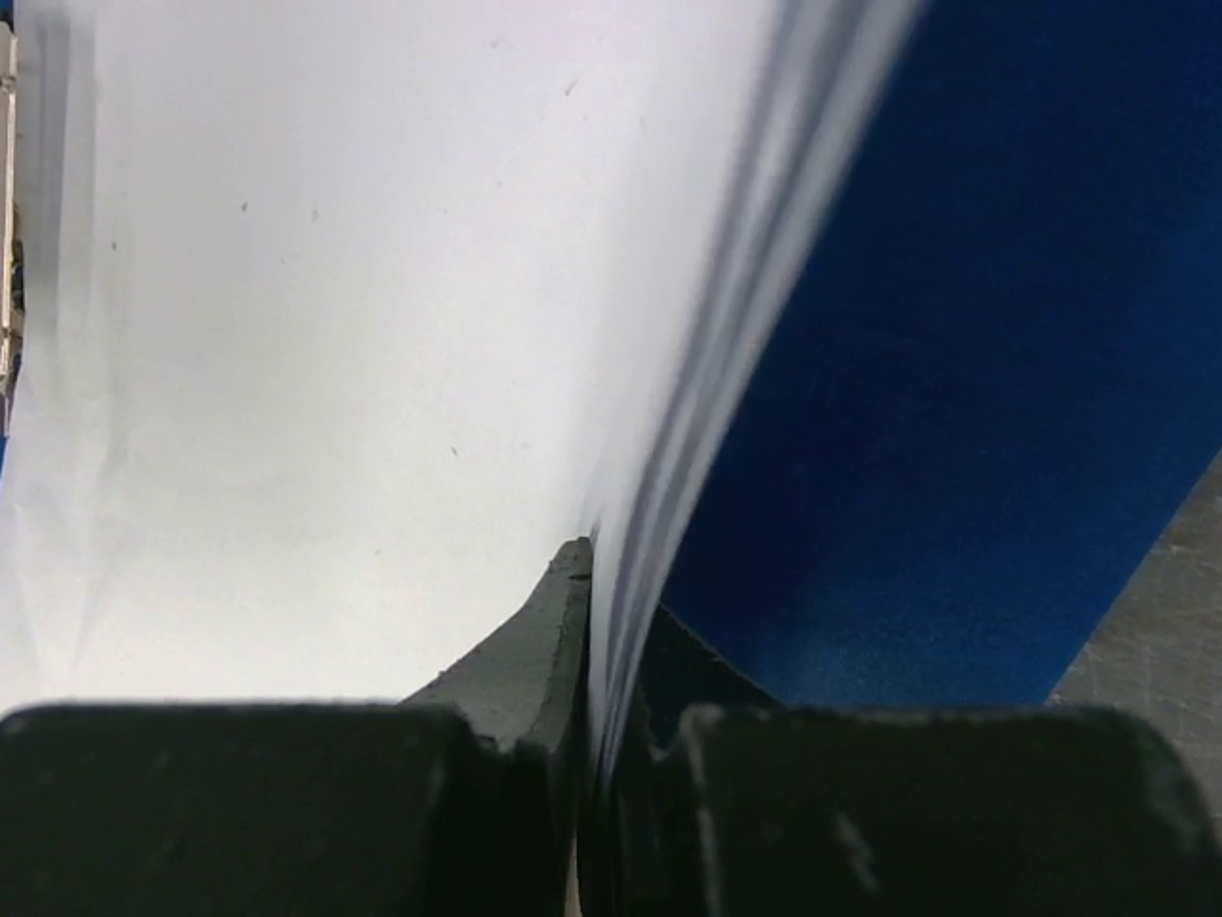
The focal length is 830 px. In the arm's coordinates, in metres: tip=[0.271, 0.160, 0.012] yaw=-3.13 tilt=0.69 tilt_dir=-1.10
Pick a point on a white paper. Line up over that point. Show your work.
White paper: pixel (373, 201)
Where the gripper would land: (606, 546)
Gap right in the picture ≈ -0.044 m
Gap up in the picture ≈ 0.063 m
Picture right, in the arm's axes = (cos(yaw), sin(yaw)) = (cos(-3.13), sin(-3.13)) = (-1.000, -0.012)
Picture up, in the arm's axes = (-sin(yaw), cos(yaw)) = (0.012, -1.000)
Move = gap right * picture right + gap up * picture up = -0.044 * (-1.000, -0.012) + 0.063 * (0.012, -1.000) = (0.045, -0.062) m
Target = tip + move = (0.271, 0.160) + (0.045, -0.062) = (0.316, 0.098) m
Distance to move = sqrt(0.045^2 + (-0.062)^2) = 0.077 m
Lined up already (within 0.02 m)? 0.077 >= 0.02, so no
